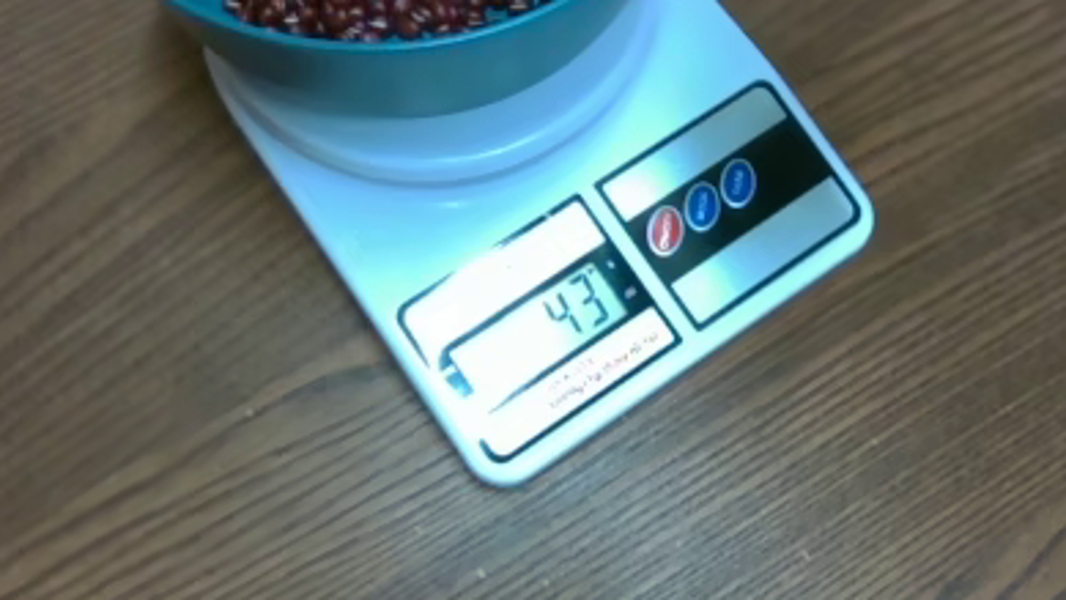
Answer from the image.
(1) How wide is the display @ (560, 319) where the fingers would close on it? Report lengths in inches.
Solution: about 0.8 in
